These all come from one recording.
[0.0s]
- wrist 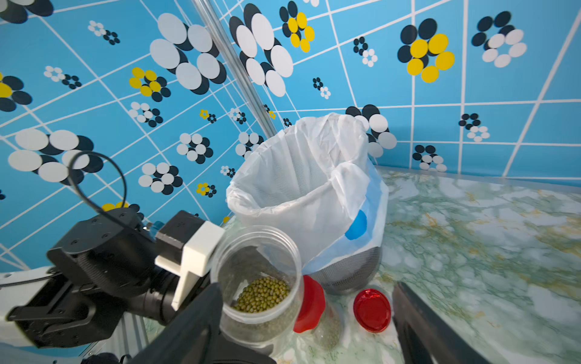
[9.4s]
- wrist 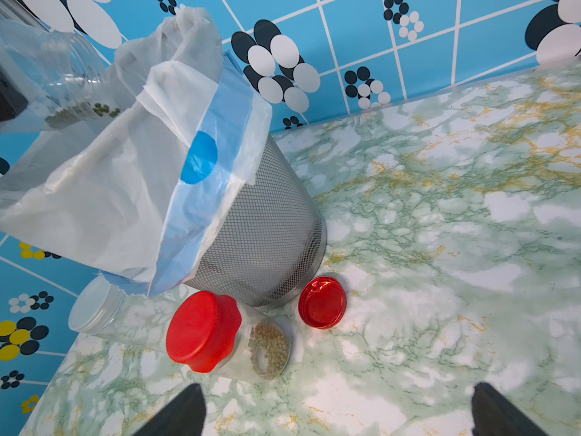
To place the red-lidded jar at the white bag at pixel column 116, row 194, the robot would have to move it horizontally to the left in the image.
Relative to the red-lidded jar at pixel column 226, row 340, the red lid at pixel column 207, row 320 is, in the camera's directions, 2 cm to the left, 2 cm up and 0 cm back.
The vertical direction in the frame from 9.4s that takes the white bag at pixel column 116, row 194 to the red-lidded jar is down.
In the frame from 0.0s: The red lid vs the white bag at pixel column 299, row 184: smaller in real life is the red lid.
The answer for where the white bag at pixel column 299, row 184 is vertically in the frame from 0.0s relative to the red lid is up.
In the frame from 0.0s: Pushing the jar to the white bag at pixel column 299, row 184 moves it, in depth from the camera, farther
